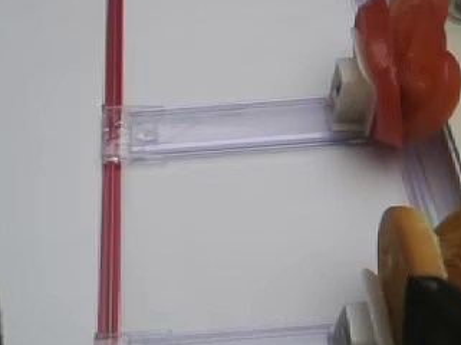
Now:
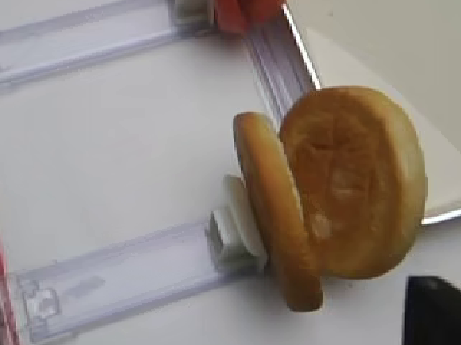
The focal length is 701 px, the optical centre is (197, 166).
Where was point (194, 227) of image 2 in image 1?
[316, 330]
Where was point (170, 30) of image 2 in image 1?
[324, 134]
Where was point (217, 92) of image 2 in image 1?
[362, 201]
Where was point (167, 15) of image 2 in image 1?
[323, 119]
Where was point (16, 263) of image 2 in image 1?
[131, 325]
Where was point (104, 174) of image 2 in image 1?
[234, 257]
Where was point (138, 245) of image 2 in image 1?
[256, 334]
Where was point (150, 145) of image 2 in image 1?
[285, 238]
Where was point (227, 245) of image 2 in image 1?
out of view
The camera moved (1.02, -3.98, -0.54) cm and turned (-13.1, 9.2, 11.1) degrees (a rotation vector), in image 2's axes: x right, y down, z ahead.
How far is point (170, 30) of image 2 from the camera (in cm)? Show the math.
Match in image 1: (324, 134)
Lens distortion: small
With the camera's turn undone = (324, 134) rotated by (13.1, -9.2, -11.1) degrees = (189, -43)
Parallax in y = -43 - 30 = -73 px
Pixels from centre = -43 - 166 = -209 px
Depth = (focal length · move down - pixels from centre · move ahead) / parallax = (701 · (-3.98) - (-209) · (-0.54)) / (-73) = (-2789.98 - 112.86) / (-73) = -2902.84 / (-73) = 39.8 cm
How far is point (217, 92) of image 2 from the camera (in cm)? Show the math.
Match in image 1: (362, 201)
Lens distortion: small
With the camera's turn undone = (362, 201) rotated by (13.1, -9.2, -11.1) degrees = (237, 19)
Parallax in y = 19 - 92 = -73 px
Pixels from centre = 19 - 166 = -147 px
Depth = (focal length · move down - pixels from centre · move ahead) / parallax = (701 · (-3.98) - (-147) · (-0.54)) / (-73) = (-2789.98 - 79.38) / (-73) = -2869.36 / (-73) = 39.3 cm
